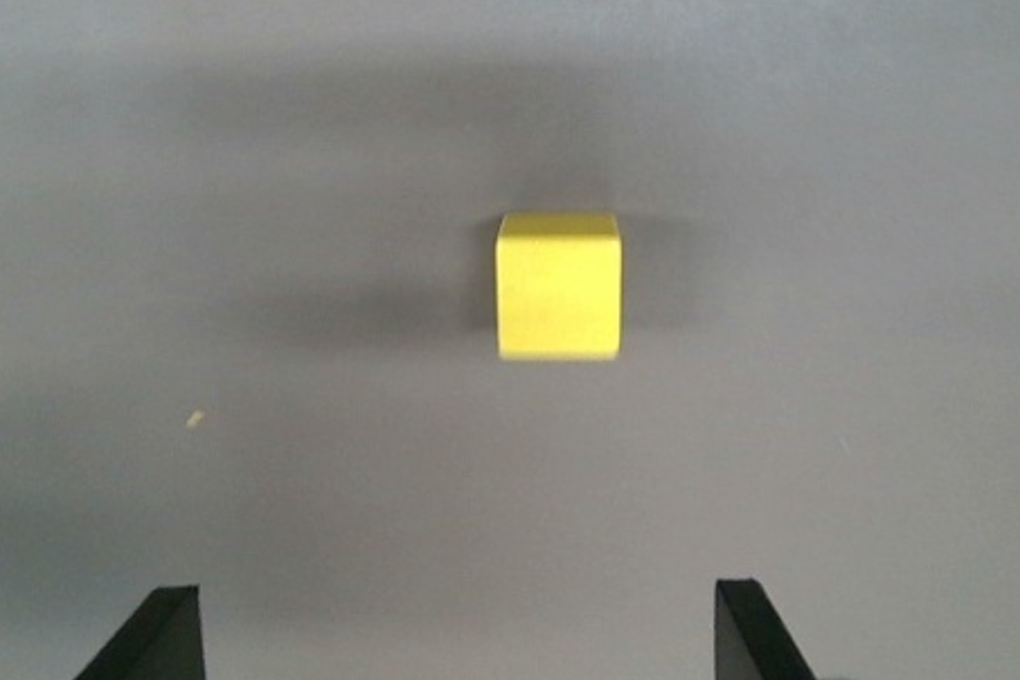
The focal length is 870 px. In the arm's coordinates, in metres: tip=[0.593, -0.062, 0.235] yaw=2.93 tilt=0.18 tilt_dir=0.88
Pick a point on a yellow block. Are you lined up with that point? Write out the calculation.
Yellow block: at (559, 260)
Where the gripper would land: (523, 300)
Offset right in the picture: about 0.014 m
Offset up in the picture: about 0.016 m
Picture right, in the arm's axes = (cos(yaw), sin(yaw)) = (cos(2.93), sin(2.93)) = (-0.978, 0.210)
Picture up, in the arm's axes = (-sin(yaw), cos(yaw)) = (-0.210, -0.978)
Move = offset right * picture right + offset up * picture up = 0.014 * (-0.978, 0.210) + 0.016 * (-0.210, -0.978) = (-0.017, -0.013) m
New position = tip + move = (0.593, -0.062) + (-0.017, -0.013) = (0.576, -0.075) m
Length of the move = sqrt((-0.017)^2 + (-0.013)^2) = 0.021 m
Lined up (within 0.02 m)? 0.021 >= 0.02, so no
